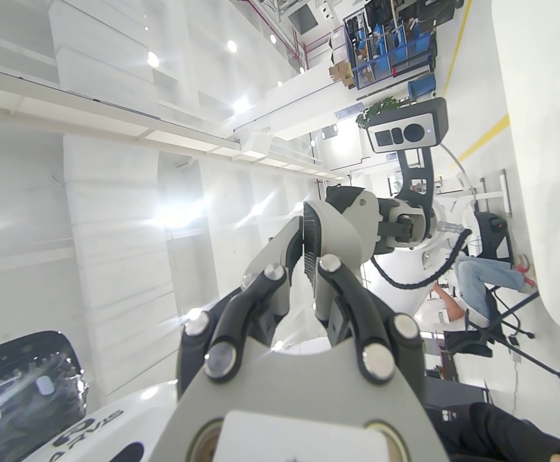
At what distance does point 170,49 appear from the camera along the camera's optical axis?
13.412 feet

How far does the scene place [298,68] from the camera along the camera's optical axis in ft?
20.08

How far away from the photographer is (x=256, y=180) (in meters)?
6.29

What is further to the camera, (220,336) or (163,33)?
(163,33)

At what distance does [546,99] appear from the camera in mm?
227

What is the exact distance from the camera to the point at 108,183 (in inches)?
160.77

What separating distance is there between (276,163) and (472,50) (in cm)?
501.5

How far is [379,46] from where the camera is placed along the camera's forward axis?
3579mm

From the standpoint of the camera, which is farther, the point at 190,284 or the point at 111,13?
the point at 190,284

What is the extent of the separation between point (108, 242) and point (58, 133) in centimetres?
189.3

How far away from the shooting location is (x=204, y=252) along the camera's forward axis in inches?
208.68

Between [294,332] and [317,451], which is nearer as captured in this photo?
[317,451]

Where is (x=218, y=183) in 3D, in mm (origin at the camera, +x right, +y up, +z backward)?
(-1564, 1284, -5558)

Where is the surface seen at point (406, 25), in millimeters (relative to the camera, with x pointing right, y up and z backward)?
(2023, 3309, -2841)

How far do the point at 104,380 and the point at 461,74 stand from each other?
7354 millimetres

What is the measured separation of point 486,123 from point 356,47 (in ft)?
10.84

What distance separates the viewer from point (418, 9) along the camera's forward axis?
2.42 m
